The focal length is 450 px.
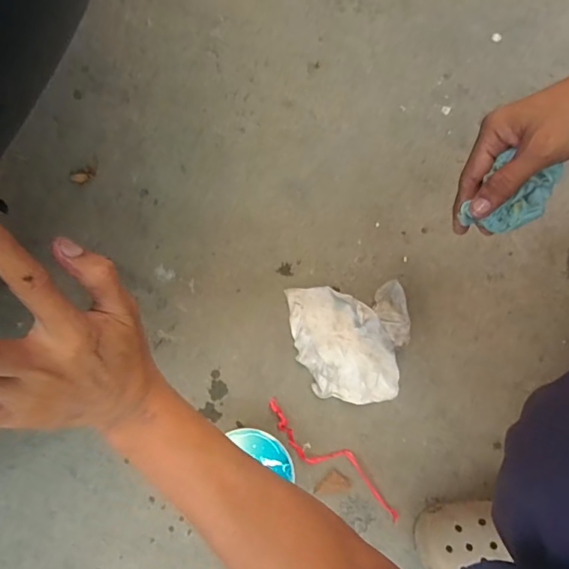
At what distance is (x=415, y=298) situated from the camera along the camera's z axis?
0.620 metres

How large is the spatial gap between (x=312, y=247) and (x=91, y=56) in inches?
19.28

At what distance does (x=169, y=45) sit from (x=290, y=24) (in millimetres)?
201

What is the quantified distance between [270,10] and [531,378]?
690 mm

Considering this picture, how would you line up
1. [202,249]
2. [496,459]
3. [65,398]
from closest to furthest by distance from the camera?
[65,398]
[496,459]
[202,249]

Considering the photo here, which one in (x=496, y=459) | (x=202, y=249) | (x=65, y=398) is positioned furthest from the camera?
(x=202, y=249)

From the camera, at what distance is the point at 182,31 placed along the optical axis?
752 mm

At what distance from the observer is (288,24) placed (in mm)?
742

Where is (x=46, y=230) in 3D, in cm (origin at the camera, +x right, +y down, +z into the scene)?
(-36.7, -8.2, 70.1)

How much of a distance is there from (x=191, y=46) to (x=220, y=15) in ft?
0.237

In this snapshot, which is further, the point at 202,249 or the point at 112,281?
the point at 202,249

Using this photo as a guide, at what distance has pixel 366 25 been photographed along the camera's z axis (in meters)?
0.736

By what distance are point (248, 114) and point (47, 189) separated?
0.335m

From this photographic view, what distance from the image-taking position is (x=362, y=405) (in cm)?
59.8

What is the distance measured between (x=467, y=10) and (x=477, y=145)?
500 millimetres

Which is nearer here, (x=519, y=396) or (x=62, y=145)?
(x=519, y=396)

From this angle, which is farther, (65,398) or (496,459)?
(496,459)

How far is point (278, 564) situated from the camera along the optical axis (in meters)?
0.306

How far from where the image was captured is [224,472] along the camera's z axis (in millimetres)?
327

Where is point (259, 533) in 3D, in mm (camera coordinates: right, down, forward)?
(-18, 175, 314)

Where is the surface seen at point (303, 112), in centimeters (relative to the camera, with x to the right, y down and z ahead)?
(3.0, -26.3, 69.9)

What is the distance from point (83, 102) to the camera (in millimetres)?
733

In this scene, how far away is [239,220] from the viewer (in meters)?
0.671
